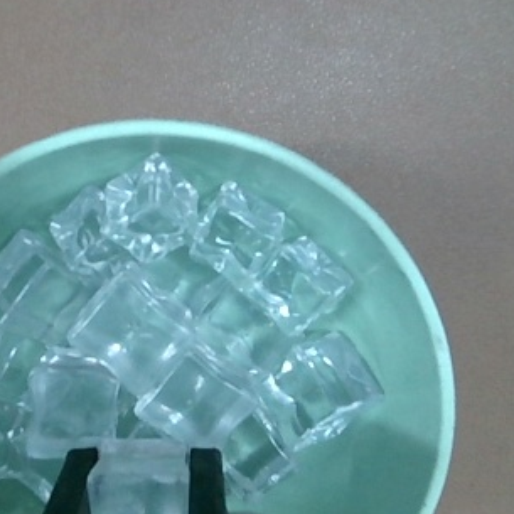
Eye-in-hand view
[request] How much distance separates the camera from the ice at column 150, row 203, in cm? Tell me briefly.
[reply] In this image, the depth of the ice at column 150, row 203 is roughly 16.2 centimeters.
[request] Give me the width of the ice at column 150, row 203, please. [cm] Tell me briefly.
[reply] Side to side, the width of the ice at column 150, row 203 is about 2.4 centimeters.
